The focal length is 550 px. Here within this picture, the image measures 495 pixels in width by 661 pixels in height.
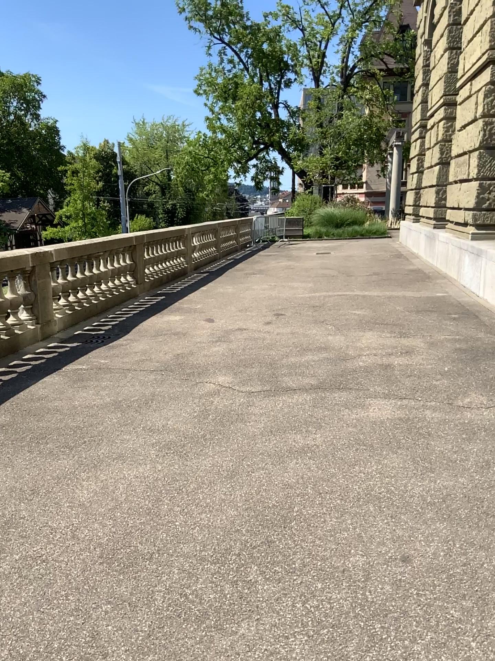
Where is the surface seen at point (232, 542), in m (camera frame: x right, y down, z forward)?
(-0.06, 0.97, 2.44)

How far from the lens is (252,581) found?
7.18 feet

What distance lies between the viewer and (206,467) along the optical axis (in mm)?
3135

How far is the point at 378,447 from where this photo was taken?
3367 mm

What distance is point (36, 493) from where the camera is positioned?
297 centimetres

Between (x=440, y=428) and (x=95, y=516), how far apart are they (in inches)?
88.6

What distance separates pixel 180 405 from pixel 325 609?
2304mm

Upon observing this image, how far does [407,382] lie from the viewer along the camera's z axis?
450cm

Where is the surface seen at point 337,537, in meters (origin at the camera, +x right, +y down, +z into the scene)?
(0.41, 0.96, 2.47)

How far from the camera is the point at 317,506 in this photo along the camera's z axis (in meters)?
2.72

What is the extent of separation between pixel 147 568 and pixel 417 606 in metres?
1.08

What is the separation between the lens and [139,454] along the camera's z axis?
3.35 metres

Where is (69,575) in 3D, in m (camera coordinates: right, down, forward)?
(-0.73, 1.04, 2.26)

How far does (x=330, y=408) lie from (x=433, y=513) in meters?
1.42

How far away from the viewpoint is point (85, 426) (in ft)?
12.7

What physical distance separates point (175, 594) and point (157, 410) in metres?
2.01

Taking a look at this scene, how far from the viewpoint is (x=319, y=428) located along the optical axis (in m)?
3.63
